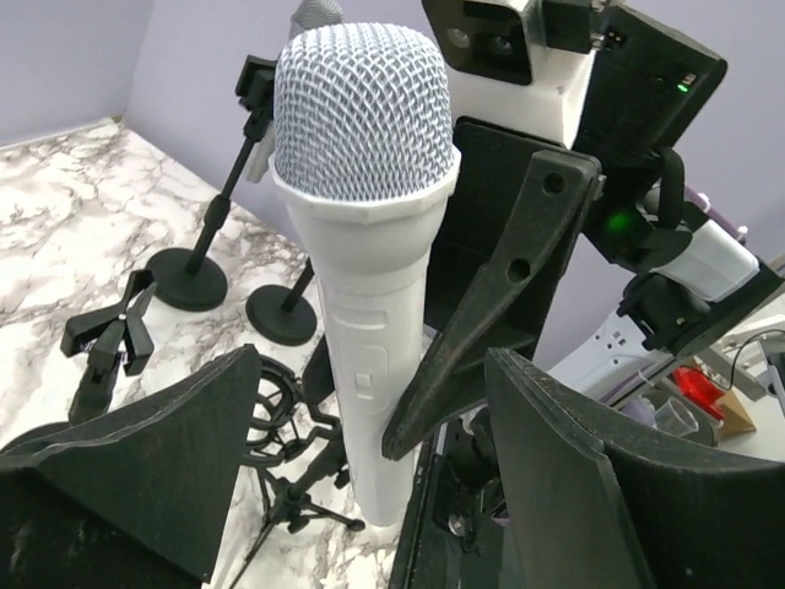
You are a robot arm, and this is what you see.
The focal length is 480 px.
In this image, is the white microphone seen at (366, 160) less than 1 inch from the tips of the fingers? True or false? False.
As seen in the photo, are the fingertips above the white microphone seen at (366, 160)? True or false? False.
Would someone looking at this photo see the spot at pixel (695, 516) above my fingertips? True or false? False.
